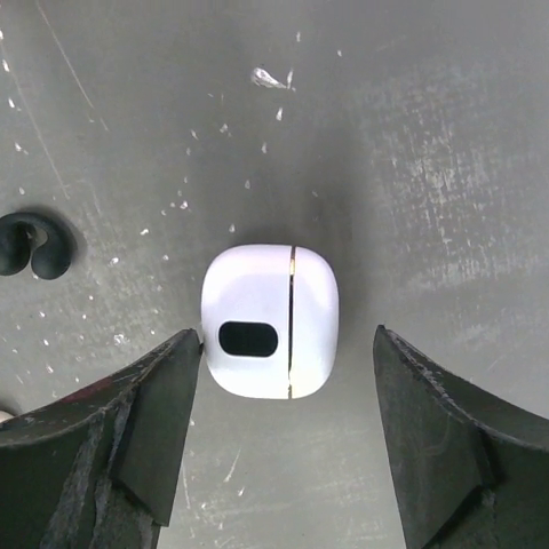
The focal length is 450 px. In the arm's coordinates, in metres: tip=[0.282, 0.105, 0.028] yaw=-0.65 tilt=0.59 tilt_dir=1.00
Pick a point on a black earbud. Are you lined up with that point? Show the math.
Black earbud: pixel (25, 244)
Spot straight below the gripper: (286, 338)
Gap right in the picture: about -0.090 m
Gap up in the picture: about 0.029 m
Picture right, in the arm's axes = (cos(yaw), sin(yaw)) = (cos(-0.65), sin(-0.65)) = (0.796, -0.605)
Picture up, in the arm's axes = (-sin(yaw), cos(yaw)) = (0.605, 0.796)
Move = gap right * picture right + gap up * picture up = -0.090 * (0.796, -0.605) + 0.029 * (0.605, 0.796) = (-0.054, 0.078) m
Goal = tip + move = (0.282, 0.105) + (-0.054, 0.078) = (0.228, 0.183) m
Length of the move = sqrt((-0.054)^2 + 0.078^2) = 0.095 m
Lined up (within 0.02 m)? 0.095 >= 0.02, so no
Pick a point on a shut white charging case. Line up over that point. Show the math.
Shut white charging case: pixel (270, 320)
Spot straight below the gripper: (286, 338)
Gap right in the picture: about -0.005 m
Gap up in the picture: about 0.010 m
Picture right, in the arm's axes = (cos(yaw), sin(yaw)) = (cos(-0.65), sin(-0.65)) = (0.796, -0.605)
Picture up, in the arm's axes = (-sin(yaw), cos(yaw)) = (0.605, 0.796)
Move = gap right * picture right + gap up * picture up = -0.005 * (0.796, -0.605) + 0.010 * (0.605, 0.796) = (0.002, 0.011) m
Goal = tip + move = (0.282, 0.105) + (0.002, 0.011) = (0.284, 0.116) m
Length of the move = sqrt(0.002^2 + 0.011^2) = 0.011 m
Lined up before the move (within 0.02 m)? 0.011 < 0.02, so yes
